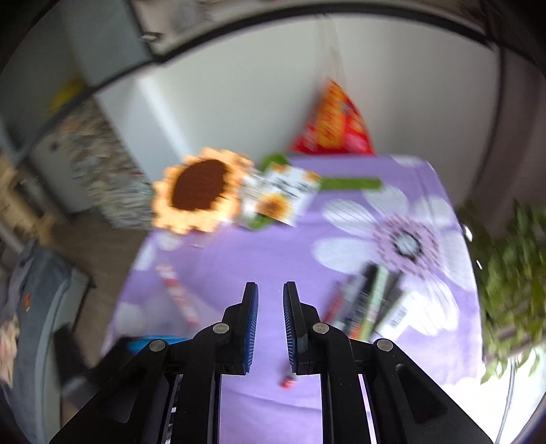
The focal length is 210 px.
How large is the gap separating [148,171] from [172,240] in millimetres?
527

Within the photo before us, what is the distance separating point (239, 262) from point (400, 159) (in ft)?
1.199

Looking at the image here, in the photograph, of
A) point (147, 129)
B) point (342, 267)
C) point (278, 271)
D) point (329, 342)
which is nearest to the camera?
point (329, 342)

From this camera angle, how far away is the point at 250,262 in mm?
299

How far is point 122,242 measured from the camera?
1.287m

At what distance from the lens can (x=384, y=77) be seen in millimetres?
367

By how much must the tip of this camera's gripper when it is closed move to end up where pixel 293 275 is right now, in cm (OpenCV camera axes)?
(2.8, 1.9, 14.1)

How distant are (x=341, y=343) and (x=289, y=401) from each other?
0.598 ft

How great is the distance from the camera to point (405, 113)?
16.87 inches

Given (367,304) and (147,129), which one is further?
(147,129)

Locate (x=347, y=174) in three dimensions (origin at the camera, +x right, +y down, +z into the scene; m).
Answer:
(0.138, -0.108, 0.356)

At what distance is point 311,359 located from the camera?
63 mm

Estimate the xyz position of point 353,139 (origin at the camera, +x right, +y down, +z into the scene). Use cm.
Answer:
(17.5, -20.0, 39.2)

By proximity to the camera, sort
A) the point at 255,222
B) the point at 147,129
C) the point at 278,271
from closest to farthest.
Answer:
the point at 278,271, the point at 255,222, the point at 147,129

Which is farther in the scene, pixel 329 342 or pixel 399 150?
pixel 399 150

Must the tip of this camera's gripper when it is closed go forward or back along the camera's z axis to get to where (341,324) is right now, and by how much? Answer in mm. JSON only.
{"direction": "forward", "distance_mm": 79}

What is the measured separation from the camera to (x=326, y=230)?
0.299 meters

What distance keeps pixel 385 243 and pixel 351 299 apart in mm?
96

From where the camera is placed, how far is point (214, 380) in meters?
0.053

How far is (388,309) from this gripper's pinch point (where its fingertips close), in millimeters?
158

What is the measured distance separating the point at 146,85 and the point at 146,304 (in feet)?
1.979

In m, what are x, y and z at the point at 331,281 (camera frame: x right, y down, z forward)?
(0.075, 0.061, 0.252)

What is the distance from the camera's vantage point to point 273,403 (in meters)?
0.176

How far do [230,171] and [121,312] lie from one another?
337mm

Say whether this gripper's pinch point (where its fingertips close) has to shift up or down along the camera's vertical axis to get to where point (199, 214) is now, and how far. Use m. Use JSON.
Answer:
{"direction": "up", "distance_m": 0.067}

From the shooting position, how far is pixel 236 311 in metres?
0.094
